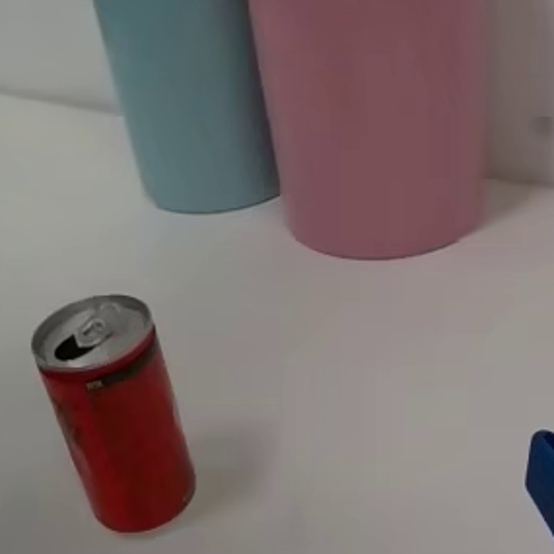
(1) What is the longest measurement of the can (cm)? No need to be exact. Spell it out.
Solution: Eleven centimetres.
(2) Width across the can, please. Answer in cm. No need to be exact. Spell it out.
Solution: Five centimetres.
